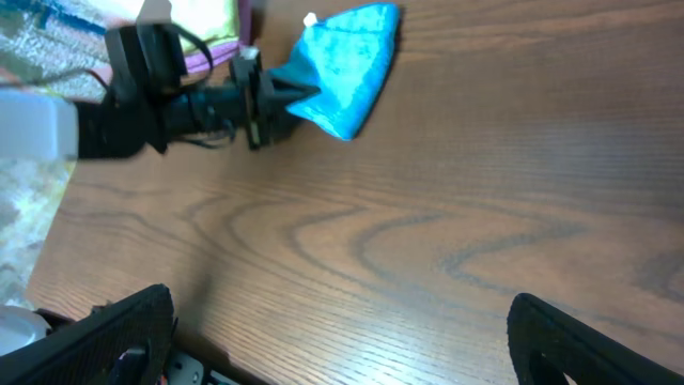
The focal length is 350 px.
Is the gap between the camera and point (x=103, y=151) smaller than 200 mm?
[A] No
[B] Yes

A

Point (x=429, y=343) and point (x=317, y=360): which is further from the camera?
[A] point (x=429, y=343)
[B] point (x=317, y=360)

B

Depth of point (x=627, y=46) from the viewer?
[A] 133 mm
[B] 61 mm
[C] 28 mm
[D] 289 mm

D

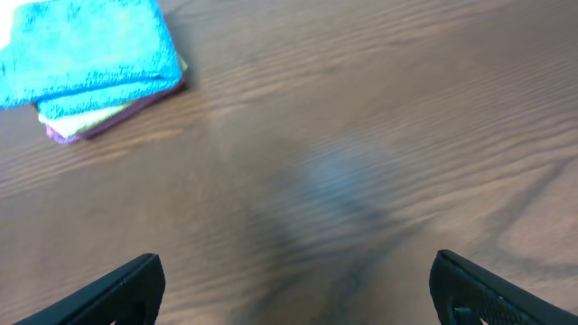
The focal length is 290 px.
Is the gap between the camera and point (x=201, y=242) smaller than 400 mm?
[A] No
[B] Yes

B

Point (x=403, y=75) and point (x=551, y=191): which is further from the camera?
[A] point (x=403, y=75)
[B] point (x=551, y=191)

A

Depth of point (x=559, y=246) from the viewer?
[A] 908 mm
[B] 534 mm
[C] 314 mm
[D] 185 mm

D

